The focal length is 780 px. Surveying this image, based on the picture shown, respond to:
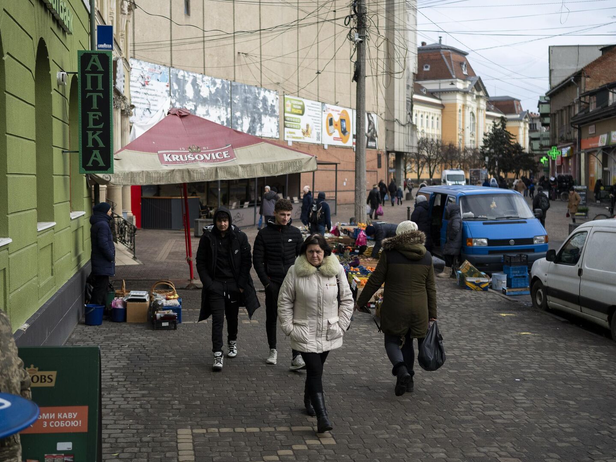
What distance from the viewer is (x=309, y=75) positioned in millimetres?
46634

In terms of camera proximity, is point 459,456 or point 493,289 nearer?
point 459,456

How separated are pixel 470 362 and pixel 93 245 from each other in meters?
5.79

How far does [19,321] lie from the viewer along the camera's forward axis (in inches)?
283

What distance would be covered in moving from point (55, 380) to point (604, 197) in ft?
150

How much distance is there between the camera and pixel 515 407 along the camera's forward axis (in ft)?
24.3

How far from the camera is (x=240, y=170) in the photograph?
13.6 meters

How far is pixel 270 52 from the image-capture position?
41.6 metres

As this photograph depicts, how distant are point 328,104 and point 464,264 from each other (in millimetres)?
34852

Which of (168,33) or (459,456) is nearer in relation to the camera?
(459,456)

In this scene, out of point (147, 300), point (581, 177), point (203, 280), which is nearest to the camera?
point (203, 280)

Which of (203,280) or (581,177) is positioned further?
(581,177)

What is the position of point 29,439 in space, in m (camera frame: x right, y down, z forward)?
(-1.63, 1.22, 4.46)

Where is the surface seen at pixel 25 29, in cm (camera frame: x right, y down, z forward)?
(-292, -209, 790)

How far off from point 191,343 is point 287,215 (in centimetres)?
262

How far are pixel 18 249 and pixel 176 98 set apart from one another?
1013 inches

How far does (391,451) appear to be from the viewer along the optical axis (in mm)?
6069

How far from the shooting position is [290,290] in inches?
268

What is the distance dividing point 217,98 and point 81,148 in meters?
25.4

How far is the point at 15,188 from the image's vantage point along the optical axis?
7.14 meters

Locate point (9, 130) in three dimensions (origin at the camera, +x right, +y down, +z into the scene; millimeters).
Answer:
(-2698, -905, 6883)

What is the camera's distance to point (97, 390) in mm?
4580

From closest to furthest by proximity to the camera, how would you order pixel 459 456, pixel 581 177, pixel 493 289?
pixel 459 456, pixel 493 289, pixel 581 177
